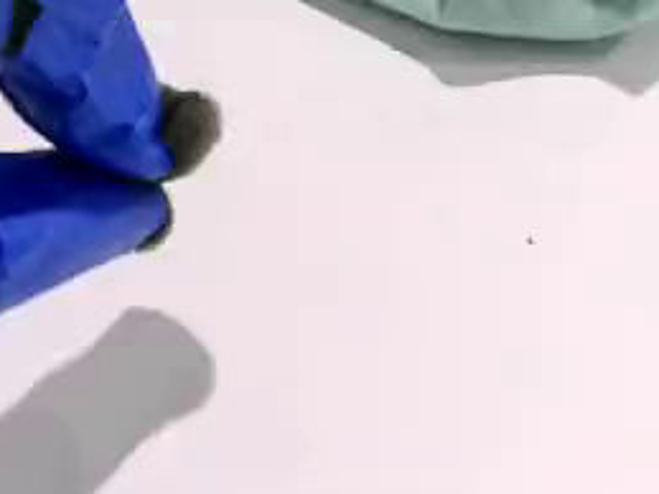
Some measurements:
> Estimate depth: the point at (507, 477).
The point at (507, 477) is at a depth of 11.7cm.
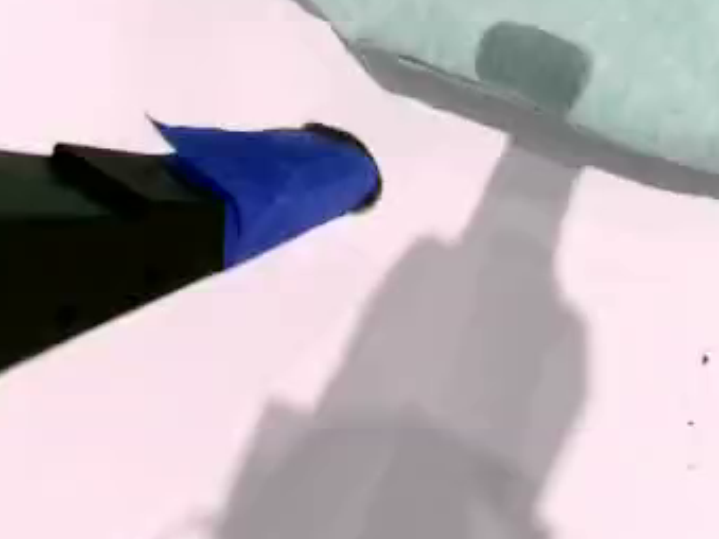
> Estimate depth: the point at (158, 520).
The point at (158, 520) is at a depth of 18.9cm.
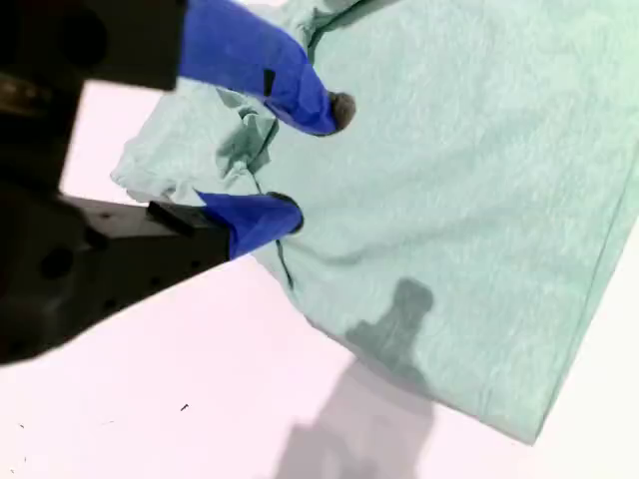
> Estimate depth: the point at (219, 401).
The point at (219, 401) is at a depth of 19.9cm.
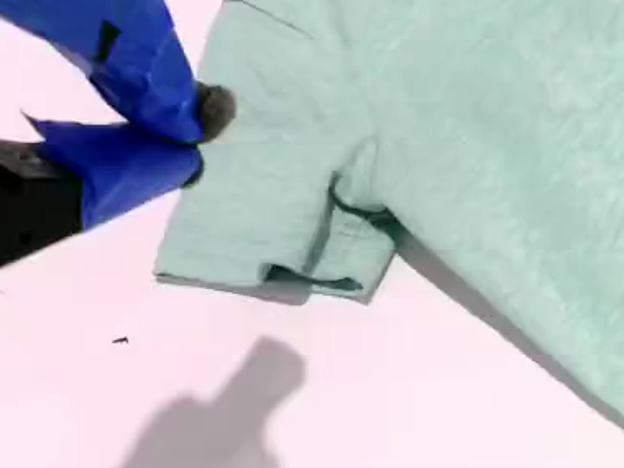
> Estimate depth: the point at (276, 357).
The point at (276, 357) is at a depth of 17.3cm.
